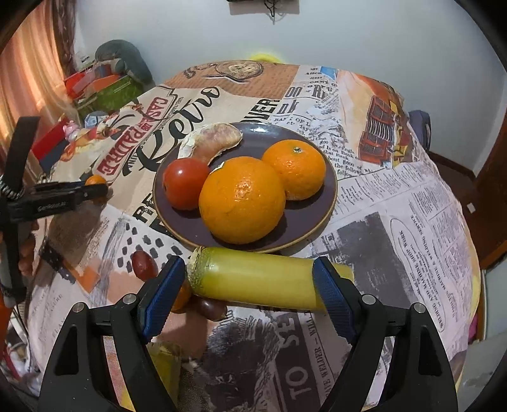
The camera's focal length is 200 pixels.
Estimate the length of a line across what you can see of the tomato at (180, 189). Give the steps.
True size ≈ 4.8 cm
Opposite edges: (174, 208), (191, 157)
Size in pixels = √((191 - 174)² + (208 - 157)²) = 54 px
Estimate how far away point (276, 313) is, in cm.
13.1
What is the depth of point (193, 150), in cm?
21.0
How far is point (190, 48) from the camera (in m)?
0.958
